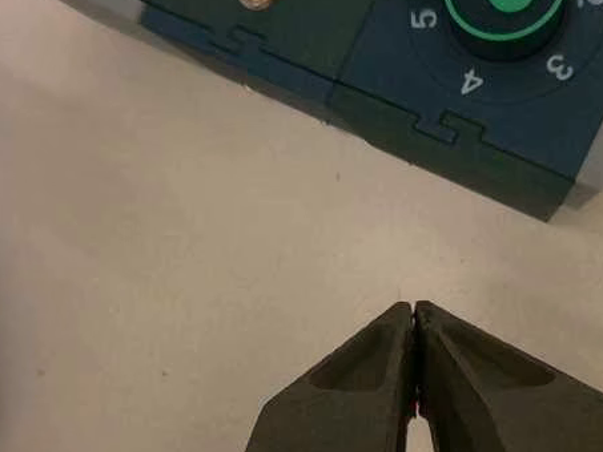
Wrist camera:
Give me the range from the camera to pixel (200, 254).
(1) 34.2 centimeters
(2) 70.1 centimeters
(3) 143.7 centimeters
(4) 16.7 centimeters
(1) 34.2 centimeters
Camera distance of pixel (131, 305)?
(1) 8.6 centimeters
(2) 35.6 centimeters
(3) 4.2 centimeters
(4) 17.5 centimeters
(2) 35.6 centimeters
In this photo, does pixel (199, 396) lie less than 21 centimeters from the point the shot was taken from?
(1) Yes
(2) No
(2) No
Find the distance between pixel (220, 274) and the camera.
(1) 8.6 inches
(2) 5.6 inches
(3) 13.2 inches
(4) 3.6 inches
(3) 13.2 inches
